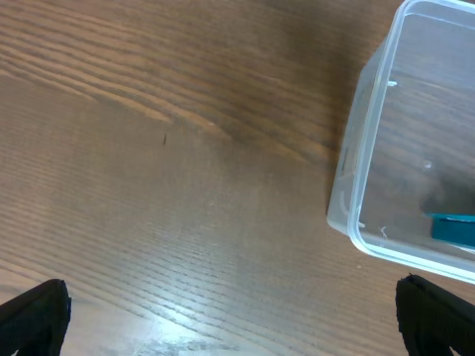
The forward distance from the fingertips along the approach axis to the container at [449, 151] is 0.221 metres.
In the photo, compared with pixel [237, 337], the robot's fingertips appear higher.
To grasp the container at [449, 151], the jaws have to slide right.
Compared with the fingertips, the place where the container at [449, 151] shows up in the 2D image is higher.
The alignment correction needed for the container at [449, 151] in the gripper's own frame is 0.201 metres to the right and 0.041 metres down.
